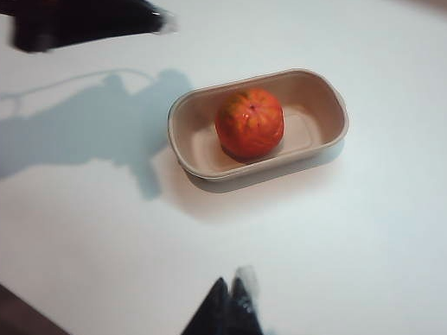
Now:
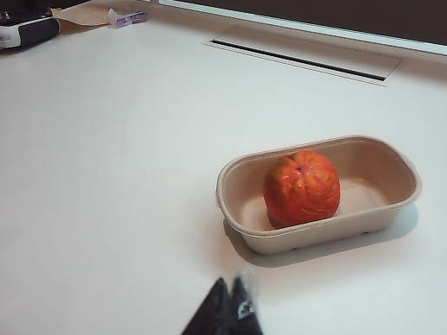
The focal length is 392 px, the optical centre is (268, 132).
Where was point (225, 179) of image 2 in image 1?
[176, 114]
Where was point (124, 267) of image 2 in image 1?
[91, 195]
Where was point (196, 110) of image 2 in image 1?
hidden
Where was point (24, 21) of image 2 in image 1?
out of view
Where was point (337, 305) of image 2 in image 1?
[274, 222]
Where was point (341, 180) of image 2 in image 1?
[284, 110]
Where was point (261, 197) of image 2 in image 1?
[212, 125]
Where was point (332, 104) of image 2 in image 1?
[279, 16]
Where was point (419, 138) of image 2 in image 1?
[357, 60]
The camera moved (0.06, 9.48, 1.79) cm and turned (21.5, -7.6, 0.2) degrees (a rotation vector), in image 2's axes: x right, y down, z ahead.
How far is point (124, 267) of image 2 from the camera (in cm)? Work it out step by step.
Match in image 1: (91, 195)
Lens distortion: small
Without the rotation = (91, 195) rotated by (-21.5, 7.6, -0.2) degrees = (131, 356)
Shift in y = 356 − 267 = 89 px
Pixels from centre = 356 − 132 = 224 px
Depth = (focal length × move down − pixels from centre × move ahead) / shift = (392 × 9.48 − 224 × 1.79) / 89 = (3716.16 − 400.96) / 89 = 3315.2 / 89 = 37.2 cm
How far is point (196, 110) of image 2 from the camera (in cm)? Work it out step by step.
Match in image 1: hidden, so can't triangulate
Depth by eye ≈ 59.1 cm
